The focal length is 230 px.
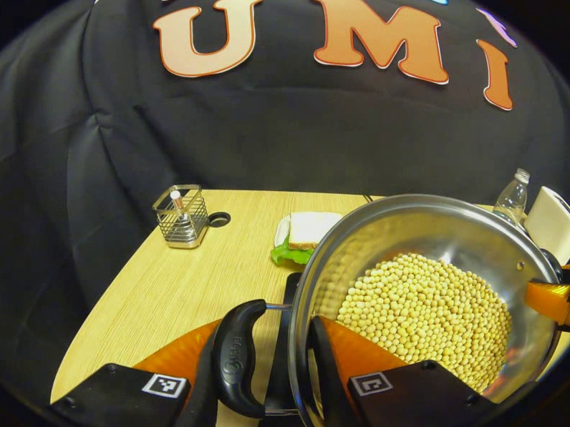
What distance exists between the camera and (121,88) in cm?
45.3

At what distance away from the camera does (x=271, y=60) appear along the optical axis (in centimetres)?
41.4

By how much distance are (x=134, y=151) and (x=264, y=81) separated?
47.1 cm

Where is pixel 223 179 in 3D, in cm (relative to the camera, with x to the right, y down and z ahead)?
(-17.4, -11.3, 63.2)

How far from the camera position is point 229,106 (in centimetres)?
49.8

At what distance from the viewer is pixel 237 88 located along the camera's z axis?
466 millimetres

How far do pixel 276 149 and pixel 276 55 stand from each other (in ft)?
0.897

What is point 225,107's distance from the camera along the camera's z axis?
501 millimetres

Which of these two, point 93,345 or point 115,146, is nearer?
point 93,345

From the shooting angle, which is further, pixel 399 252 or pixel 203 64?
pixel 203 64

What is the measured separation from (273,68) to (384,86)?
0.841 ft

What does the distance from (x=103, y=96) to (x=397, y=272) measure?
0.871m

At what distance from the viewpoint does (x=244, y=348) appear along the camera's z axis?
93 millimetres

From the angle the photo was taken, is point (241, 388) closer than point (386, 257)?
Yes

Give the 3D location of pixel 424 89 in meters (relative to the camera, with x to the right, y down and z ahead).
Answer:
(0.335, -0.326, 0.383)

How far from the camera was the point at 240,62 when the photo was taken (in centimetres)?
41.8

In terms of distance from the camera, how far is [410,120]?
17.52 inches
